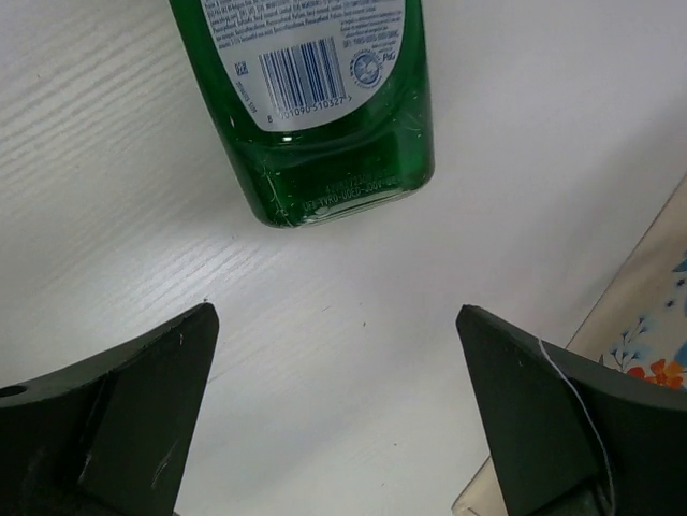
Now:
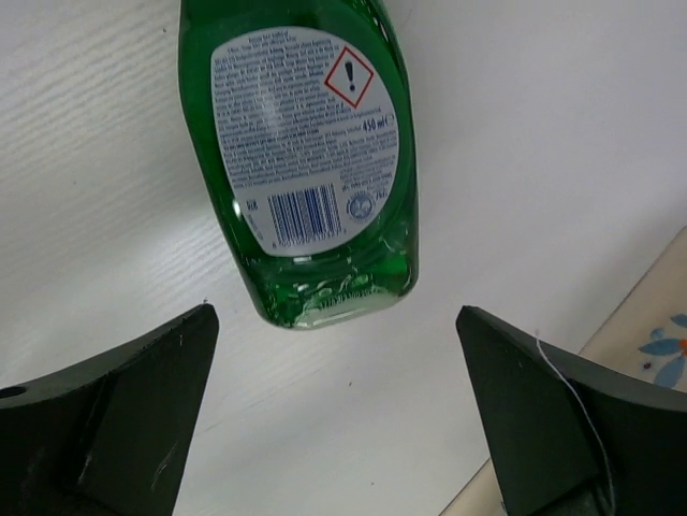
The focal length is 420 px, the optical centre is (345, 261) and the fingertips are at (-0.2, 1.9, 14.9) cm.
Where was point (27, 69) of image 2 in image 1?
out of view
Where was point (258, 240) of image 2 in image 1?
[250, 113]
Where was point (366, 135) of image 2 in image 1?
out of view
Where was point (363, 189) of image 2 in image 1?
[367, 47]
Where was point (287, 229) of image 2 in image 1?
[283, 96]
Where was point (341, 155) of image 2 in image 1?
[340, 2]
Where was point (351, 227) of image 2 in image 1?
[357, 93]
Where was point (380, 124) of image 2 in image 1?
out of view
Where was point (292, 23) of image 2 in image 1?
out of view
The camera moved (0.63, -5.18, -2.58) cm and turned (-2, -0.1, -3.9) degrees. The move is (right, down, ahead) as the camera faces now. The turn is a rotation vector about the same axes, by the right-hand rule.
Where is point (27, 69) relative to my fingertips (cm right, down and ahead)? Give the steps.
Match in image 1: out of view, so can't triangulate
Depth ~ 16.7 cm
Right of the camera ~ -12.8 cm
Down from the camera ~ -7.8 cm
Offset = (right, down, depth) - fingertips = (-12.8, -7.8, 16.7) - (-0.2, 1.9, 14.9) = (-12.6, -9.7, 1.8) cm
Is that point where the fingertips would close? no
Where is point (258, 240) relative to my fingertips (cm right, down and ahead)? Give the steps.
Match in image 1: (250, 113)
Lens distortion: small
Corrected for the turn = (250, 113) rotated by (2, 0.1, 3.9) degrees = (260, 90)
Disparity in y = 90 - 240 = -150 px
Pixels from centre = 90 - 261 = -171 px
Depth = (focal length * move down - pixels from centre * move ahead) / disparity = (420 * (-5.18) - (-171) * (-2.58)) / (-150) = (-2175.6 - 441.18) / (-150) = -2616.78 / (-150) = 17.4 cm
Right of the camera = (x - centre x) * depth / focal length = (258 - 345) * 17.4 / 420 = -3.6 cm
Down from the camera = (y - centre y) * depth / focal length = (240 - 261) * 17.4 / 420 = -0.9 cm
Offset = (right, down, depth) - fingertips = (-3.6, -0.9, 17.4) - (-0.2, 1.9, 14.9) = (-3.4, -2.8, 2.5) cm
Is that point where the fingertips would close? no
